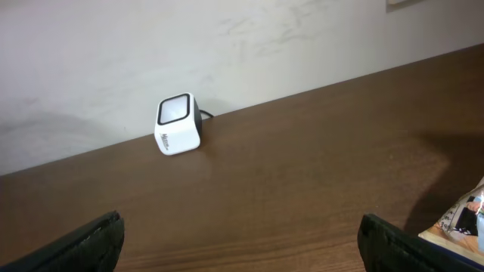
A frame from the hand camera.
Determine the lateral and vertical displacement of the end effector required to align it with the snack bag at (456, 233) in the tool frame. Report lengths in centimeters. Right: 17.9 cm, then down: 8.6 cm
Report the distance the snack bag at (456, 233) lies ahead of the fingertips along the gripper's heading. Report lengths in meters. 0.079 m
